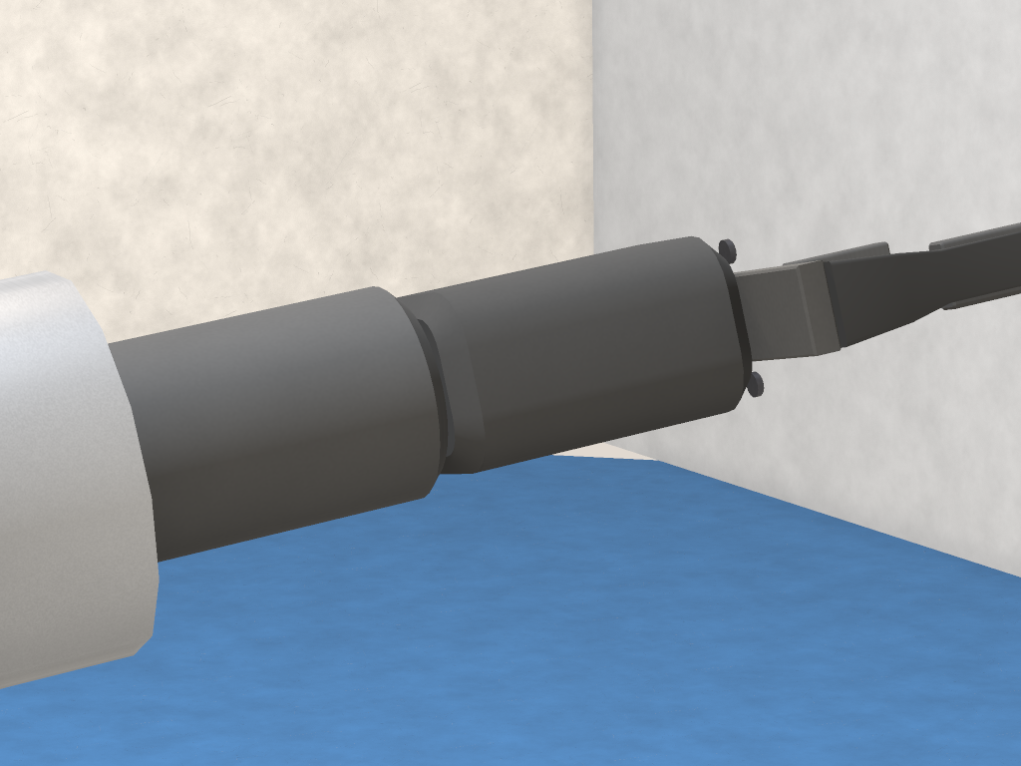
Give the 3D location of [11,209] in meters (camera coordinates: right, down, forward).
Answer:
(-0.670, -0.232, 4.707)

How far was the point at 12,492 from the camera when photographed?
60.9cm

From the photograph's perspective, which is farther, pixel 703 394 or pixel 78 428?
pixel 703 394

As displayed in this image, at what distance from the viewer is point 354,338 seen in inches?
25.74

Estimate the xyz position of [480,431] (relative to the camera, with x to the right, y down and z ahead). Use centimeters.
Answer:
(-0.6, 0.9, 65.6)

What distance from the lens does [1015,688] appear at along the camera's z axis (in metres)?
3.888

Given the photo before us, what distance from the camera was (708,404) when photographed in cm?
67.7

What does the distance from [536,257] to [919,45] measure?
875 mm

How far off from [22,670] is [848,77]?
402.2 cm

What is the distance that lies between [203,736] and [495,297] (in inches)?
122.86

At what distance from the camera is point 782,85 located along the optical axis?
15.494ft

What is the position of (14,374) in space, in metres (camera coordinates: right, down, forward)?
(-0.087, -0.001, 0.616)

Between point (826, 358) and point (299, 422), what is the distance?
160.72 inches

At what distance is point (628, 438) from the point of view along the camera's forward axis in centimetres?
515.8

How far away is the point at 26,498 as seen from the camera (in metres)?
0.610

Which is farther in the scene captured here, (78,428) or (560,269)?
(560,269)

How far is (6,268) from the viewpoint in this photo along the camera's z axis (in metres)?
4.717

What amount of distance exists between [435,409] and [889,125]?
3.915 metres

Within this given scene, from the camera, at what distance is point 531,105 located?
16.713 ft
